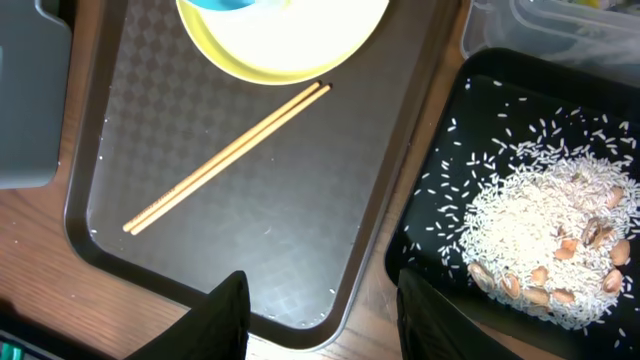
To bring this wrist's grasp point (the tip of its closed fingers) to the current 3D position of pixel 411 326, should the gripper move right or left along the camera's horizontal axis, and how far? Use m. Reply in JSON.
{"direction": "right", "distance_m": 0.024}

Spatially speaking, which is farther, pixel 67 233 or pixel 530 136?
pixel 67 233

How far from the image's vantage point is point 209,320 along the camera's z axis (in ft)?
0.21

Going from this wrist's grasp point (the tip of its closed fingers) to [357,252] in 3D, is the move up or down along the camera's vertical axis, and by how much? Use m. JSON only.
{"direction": "down", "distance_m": 0.030}

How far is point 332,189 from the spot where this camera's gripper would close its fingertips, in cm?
19.3

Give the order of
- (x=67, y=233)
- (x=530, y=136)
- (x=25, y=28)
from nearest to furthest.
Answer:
(x=530, y=136), (x=25, y=28), (x=67, y=233)

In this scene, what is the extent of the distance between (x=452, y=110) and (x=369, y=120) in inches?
2.63

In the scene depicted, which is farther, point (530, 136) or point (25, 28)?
point (25, 28)

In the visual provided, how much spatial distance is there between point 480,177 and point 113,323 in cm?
39.6

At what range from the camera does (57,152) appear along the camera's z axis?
337 millimetres

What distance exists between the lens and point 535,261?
10.14 inches

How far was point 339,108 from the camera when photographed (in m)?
0.28

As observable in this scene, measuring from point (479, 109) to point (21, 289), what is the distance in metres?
0.51

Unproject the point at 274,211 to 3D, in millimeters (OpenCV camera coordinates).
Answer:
(-39, 30, 298)

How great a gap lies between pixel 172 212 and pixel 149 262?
0.199ft

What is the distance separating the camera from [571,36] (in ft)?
0.57

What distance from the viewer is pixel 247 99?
0.29m

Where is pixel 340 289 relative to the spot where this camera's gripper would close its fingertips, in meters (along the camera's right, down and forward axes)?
(0.021, 0.065, 0.198)

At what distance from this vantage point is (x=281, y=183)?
11.58 inches

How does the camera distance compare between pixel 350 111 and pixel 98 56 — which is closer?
pixel 350 111

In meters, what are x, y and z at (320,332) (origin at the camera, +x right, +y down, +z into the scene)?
(0.003, 0.141, 0.297)

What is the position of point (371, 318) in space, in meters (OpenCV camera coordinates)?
(0.050, 0.128, 0.295)

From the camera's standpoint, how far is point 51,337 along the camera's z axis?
1.199 ft

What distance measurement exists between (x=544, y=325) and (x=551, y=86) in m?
0.19

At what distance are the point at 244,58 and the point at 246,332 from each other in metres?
0.25

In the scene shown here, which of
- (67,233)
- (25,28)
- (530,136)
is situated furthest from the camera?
(67,233)

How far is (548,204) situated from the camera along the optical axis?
0.814ft
